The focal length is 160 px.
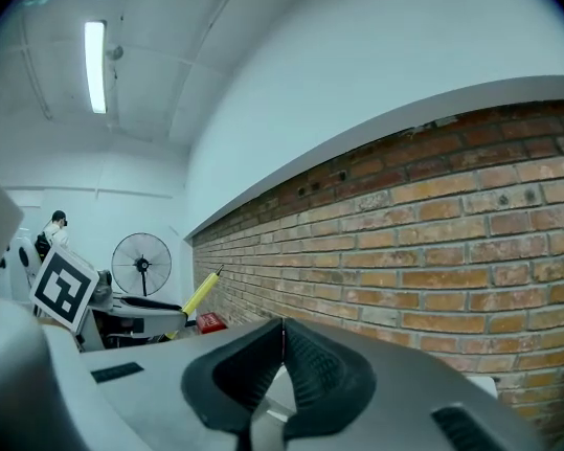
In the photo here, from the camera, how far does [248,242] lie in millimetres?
950

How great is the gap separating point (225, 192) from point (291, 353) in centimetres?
96.4

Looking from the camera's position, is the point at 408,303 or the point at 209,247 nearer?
the point at 408,303

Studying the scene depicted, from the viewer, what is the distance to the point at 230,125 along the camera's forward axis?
1.03 metres

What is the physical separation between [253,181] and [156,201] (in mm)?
2262

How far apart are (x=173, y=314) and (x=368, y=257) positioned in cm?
48.1

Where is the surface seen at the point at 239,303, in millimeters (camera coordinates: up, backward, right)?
(-532, -987, -296)

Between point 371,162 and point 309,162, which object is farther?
point 309,162

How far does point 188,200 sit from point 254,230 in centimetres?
155.7

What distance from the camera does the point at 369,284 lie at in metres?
0.41

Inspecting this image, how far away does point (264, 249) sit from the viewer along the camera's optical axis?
82.1 cm

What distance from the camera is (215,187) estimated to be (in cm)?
110.3

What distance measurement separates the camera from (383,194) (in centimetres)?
41.2

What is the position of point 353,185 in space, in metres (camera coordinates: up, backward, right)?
(0.133, -0.489, 0.233)

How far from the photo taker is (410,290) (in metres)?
0.32

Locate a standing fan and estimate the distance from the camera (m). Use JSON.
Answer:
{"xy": [141, 264], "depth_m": 1.505}

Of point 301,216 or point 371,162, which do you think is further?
point 301,216

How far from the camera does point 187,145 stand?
2470 millimetres
